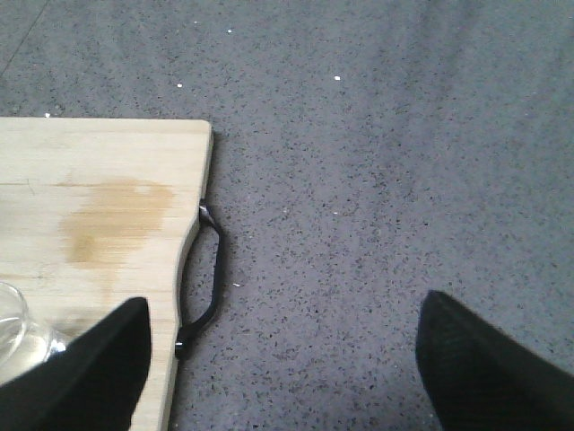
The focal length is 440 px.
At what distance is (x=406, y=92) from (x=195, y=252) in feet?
0.83

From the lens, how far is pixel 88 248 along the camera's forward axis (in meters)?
0.29

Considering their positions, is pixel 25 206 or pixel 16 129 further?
pixel 16 129

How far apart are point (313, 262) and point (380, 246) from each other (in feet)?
0.17

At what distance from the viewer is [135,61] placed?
1.468 feet

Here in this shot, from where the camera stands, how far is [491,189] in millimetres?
352

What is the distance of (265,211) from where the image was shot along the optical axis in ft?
1.10

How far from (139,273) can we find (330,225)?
0.14 metres

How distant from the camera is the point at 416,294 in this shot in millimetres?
296

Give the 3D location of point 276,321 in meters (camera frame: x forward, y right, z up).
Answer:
(0.284, -0.009, -0.075)

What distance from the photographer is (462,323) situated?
0.314 feet

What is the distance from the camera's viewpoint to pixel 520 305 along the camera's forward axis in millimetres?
292

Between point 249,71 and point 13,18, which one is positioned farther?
point 13,18

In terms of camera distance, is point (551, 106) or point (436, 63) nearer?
point (551, 106)

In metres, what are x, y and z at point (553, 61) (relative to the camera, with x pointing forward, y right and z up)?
(0.454, 0.270, 0.148)

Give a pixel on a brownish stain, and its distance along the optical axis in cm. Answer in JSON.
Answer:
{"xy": [112, 220], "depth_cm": 30.9}

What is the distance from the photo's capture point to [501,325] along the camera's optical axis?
284mm

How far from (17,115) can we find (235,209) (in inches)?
8.96
